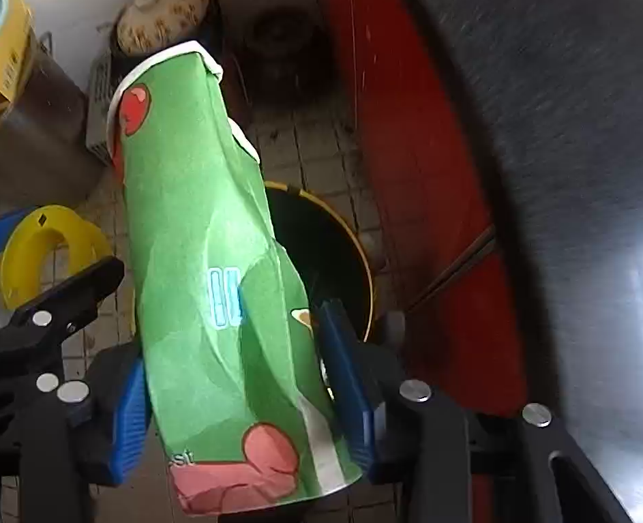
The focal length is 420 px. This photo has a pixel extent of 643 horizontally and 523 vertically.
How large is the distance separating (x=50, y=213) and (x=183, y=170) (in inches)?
4.67

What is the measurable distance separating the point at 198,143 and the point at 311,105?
97.3 cm

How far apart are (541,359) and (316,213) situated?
32.4 centimetres

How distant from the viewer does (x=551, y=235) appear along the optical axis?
12.4cm

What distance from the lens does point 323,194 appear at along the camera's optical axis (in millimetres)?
949

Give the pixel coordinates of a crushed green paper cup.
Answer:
(209, 255)

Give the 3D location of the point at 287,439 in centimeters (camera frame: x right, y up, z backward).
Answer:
(-0.6, -4.0, -8.8)

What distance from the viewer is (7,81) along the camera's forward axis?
1.960 feet

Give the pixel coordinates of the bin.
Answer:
(331,255)

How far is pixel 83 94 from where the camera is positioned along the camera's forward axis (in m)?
0.903

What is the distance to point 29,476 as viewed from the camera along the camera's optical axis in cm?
4.9

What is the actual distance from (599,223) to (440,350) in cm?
33.1

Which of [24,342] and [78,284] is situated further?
[78,284]

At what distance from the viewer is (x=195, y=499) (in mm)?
81

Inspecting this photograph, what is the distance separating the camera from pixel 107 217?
3.189ft

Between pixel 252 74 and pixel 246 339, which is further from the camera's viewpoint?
pixel 252 74

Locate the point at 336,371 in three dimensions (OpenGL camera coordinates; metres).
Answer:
(0.004, -0.025, -0.095)

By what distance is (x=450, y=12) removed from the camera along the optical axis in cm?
14.6

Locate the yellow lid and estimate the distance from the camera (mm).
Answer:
[46, 249], 176 mm
